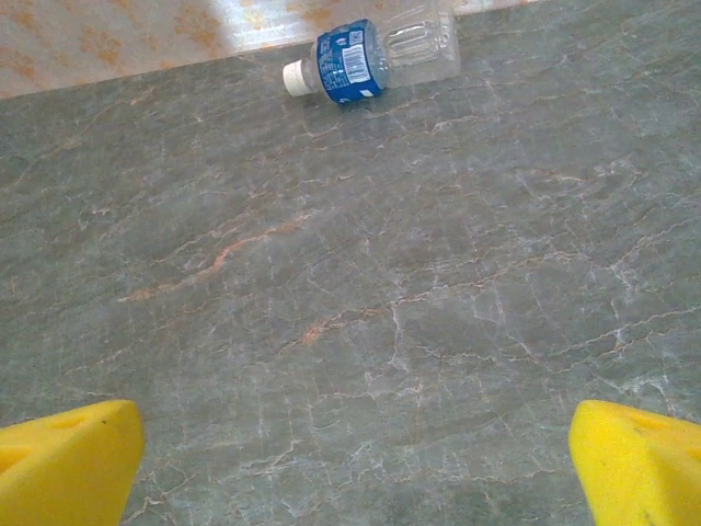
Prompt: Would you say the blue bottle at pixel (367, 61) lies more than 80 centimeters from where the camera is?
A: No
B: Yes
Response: A

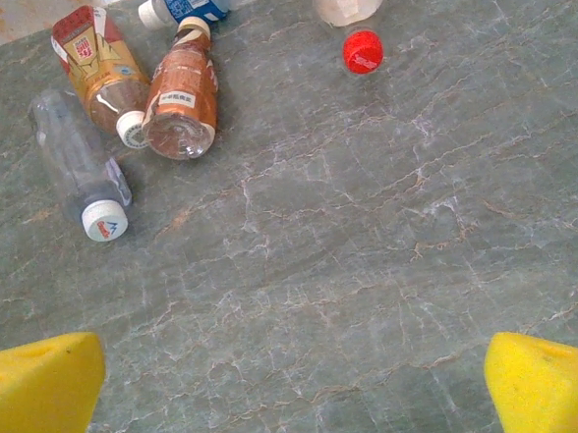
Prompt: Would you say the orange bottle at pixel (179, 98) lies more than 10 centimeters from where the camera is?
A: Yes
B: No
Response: A

